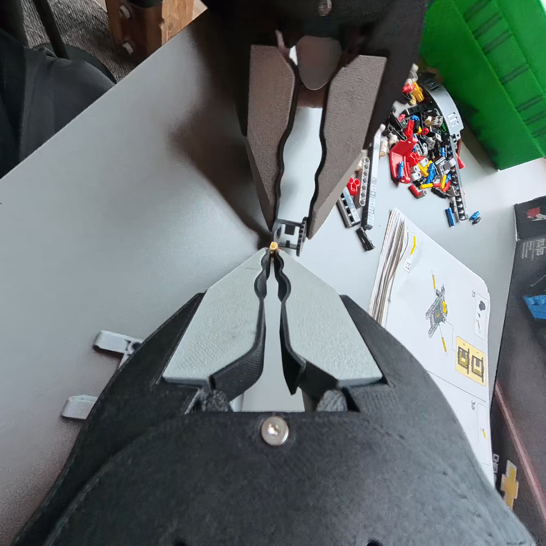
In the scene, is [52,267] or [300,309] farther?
[52,267]

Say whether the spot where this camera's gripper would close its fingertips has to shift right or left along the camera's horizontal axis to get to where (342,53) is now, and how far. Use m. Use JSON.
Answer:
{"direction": "right", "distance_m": 0.039}

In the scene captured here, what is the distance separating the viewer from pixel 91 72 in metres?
0.256

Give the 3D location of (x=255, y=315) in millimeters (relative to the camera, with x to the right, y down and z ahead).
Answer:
(-6, 16, 86)

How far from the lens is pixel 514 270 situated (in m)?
0.354

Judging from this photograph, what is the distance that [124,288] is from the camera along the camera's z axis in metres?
0.132

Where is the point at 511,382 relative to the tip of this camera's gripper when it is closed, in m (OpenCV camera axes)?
(0.291, 0.147, 0.127)

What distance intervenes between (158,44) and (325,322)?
3.491ft

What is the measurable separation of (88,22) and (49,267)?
46.64 inches

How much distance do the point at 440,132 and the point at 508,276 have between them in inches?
9.44

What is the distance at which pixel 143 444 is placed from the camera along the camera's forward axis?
4.7 centimetres

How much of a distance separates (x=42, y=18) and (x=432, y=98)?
88.3 centimetres

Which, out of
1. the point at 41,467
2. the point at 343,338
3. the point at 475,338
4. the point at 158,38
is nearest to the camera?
the point at 343,338

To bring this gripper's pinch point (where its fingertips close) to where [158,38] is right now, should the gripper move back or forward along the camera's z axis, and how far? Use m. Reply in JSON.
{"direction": "forward", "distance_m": 0.564}

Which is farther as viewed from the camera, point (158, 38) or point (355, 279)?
point (158, 38)

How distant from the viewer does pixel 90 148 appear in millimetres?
134

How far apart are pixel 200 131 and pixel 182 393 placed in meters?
0.173

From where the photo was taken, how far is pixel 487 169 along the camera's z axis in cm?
37.1

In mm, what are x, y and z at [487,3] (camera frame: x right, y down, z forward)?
(242, -303, 257)

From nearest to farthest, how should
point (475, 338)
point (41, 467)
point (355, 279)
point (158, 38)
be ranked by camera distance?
point (41, 467), point (355, 279), point (475, 338), point (158, 38)

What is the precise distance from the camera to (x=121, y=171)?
0.459ft

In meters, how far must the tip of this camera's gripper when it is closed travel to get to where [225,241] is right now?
0.035

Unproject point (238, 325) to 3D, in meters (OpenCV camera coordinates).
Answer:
(-0.012, 0.019, 0.081)

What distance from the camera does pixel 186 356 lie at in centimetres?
7.0

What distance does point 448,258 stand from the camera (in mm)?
283

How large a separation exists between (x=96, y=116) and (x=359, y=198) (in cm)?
20.7
